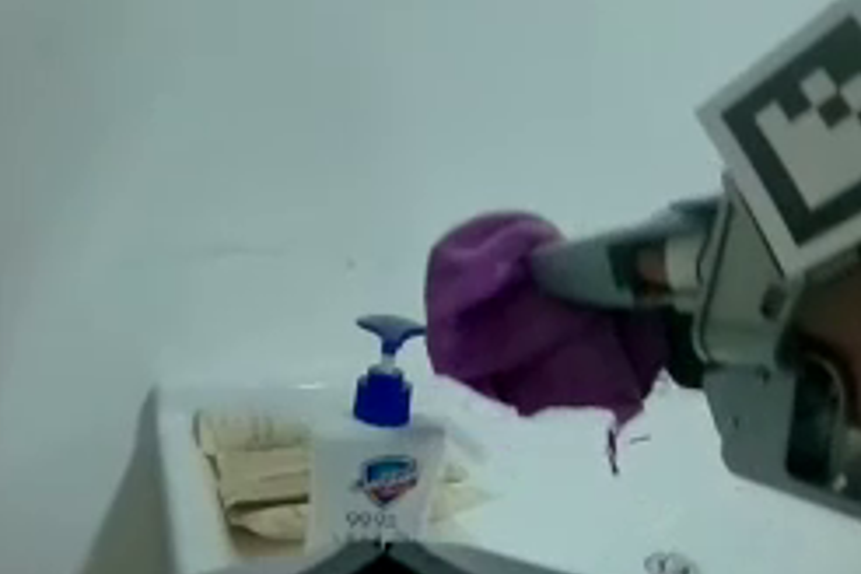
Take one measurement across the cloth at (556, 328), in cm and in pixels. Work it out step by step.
Actual size ~ 13.3 cm
Endpoints: (427, 264), (655, 378)
Size in pixels = sqrt((655 - 427)**2 + (378 - 264)**2) = 255 px
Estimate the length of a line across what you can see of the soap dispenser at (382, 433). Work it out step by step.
Actual size ~ 6.6 cm
Endpoints: (321, 430), (443, 436)
Size in pixels = sqrt((443 - 321)**2 + (436 - 430)**2) = 122 px
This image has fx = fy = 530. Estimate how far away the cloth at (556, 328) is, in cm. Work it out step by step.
Depth = focal length * actual size / size in pixels = 530 * 13.3 / 255 = 27.6 cm
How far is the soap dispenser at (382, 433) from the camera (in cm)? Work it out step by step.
Depth = focal length * actual size / size in pixels = 530 * 6.6 / 122 = 28.7 cm
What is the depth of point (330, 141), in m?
0.478
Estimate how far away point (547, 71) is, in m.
0.563
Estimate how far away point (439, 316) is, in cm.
28.4
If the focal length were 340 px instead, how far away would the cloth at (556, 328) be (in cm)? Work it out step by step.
Depth = focal length * actual size / size in pixels = 340 * 13.3 / 255 = 17.7 cm
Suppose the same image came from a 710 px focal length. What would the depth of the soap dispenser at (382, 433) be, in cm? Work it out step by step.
Depth = focal length * actual size / size in pixels = 710 * 6.6 / 122 = 38.4 cm
